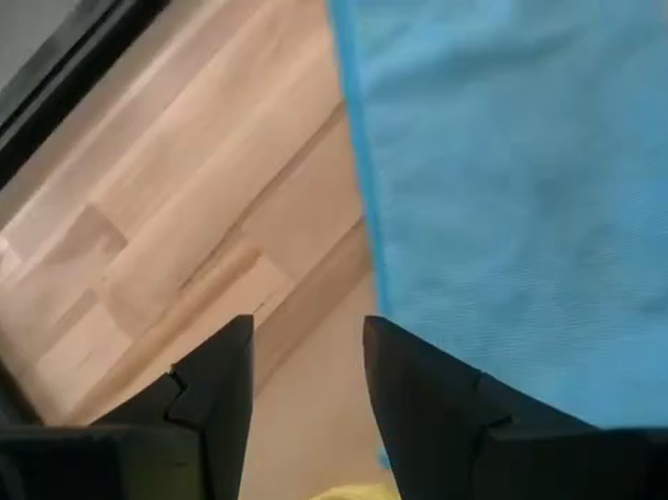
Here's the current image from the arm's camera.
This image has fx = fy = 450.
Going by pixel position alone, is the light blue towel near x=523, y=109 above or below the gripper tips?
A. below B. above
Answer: B
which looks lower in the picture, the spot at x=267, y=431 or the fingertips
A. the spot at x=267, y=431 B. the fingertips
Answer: A
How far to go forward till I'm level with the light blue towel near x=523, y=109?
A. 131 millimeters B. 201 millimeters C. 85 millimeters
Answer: A
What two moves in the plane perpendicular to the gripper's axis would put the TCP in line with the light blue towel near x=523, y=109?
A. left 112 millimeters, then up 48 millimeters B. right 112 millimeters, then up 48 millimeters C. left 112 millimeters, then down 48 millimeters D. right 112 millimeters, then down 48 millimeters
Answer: B
